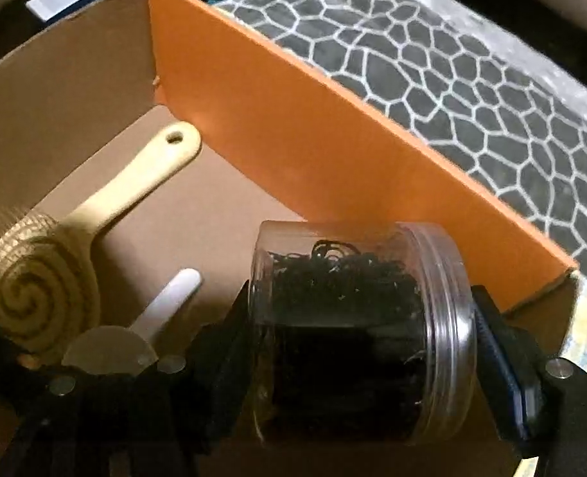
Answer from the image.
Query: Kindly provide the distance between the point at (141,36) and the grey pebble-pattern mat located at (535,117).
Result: 11.8 in.
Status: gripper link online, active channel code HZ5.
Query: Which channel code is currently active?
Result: The active channel code is HZ5.
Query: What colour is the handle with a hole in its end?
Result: Pale yellow
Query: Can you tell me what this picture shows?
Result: A gripper is holding a clear container full of thin black loops over a box that has a pale-yellow-handled brush and another light-coloured item with a handle inside.
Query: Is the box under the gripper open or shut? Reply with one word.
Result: Open
